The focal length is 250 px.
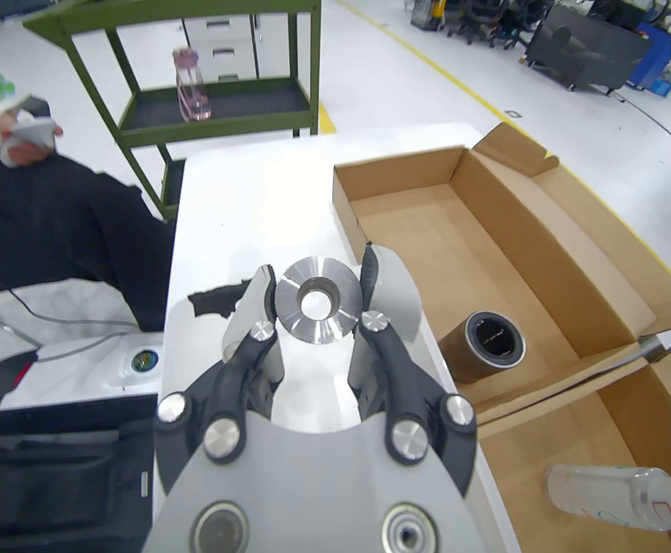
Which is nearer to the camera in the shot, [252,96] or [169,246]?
[169,246]

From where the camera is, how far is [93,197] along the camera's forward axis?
1.317ft

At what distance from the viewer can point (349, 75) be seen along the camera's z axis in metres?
2.181

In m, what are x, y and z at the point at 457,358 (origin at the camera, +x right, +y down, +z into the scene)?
(0.120, 0.087, 0.224)

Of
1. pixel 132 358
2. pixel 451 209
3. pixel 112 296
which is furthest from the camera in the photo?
pixel 112 296

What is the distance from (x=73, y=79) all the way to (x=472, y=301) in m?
3.712

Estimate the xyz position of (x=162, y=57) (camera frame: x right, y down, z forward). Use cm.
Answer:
(-160.3, -203.6, 234.2)

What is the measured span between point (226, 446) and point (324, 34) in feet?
13.045

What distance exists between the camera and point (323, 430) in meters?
0.229

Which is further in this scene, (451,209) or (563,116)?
(563,116)

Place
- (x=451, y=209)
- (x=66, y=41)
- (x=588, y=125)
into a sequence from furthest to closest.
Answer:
(x=588, y=125)
(x=66, y=41)
(x=451, y=209)

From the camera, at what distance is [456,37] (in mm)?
3032

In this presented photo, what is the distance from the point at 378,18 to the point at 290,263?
4.788 m

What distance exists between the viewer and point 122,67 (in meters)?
0.878

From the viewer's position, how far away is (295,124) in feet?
2.876

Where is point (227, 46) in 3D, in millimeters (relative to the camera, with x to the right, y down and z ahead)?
(-642, -1421, 1573)

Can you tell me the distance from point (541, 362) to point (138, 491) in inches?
27.48

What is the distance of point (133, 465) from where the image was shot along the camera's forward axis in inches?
18.33

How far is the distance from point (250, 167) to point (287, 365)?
13.98 inches

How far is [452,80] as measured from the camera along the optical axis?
216.8cm

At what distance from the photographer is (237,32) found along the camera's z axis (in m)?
1.528

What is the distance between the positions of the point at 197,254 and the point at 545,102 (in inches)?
117.50

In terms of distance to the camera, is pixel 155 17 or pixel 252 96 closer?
pixel 155 17
